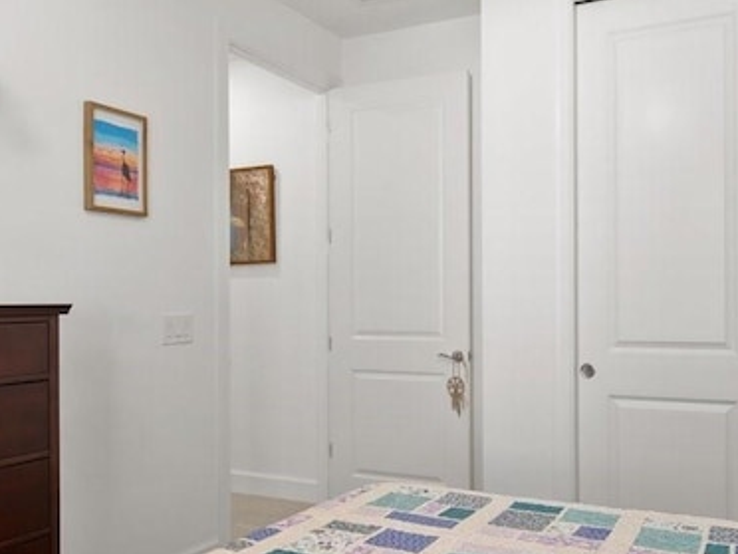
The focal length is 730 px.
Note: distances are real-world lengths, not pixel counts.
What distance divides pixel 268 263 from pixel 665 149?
2577 mm

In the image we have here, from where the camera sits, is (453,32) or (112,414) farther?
(453,32)

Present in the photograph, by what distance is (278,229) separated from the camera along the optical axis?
450cm

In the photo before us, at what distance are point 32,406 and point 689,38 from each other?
8.22ft

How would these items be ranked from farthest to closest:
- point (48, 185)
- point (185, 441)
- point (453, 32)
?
point (453, 32) > point (185, 441) > point (48, 185)

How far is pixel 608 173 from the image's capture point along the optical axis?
2781 millimetres

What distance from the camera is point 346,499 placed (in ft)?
6.53

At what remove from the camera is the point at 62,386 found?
2.73 meters

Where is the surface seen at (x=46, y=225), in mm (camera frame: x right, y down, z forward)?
(-1111, -181, 2694)

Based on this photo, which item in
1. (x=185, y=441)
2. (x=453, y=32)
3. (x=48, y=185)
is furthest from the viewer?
(x=453, y=32)

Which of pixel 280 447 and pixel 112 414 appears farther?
pixel 280 447

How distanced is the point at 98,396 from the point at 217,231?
92 centimetres

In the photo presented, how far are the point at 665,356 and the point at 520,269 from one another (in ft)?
2.17

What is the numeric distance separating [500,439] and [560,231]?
35.1 inches

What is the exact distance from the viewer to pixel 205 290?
3.38 metres

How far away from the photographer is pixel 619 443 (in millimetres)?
2750

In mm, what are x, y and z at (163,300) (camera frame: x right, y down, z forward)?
(-844, 98, 3170)

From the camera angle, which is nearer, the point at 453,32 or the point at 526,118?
the point at 526,118

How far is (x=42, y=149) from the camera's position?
2.69 metres

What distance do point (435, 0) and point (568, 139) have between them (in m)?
1.35

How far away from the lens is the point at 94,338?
2.86m

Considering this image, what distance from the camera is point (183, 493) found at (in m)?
3.26

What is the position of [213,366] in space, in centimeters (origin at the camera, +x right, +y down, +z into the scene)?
(-69, 40, 340)
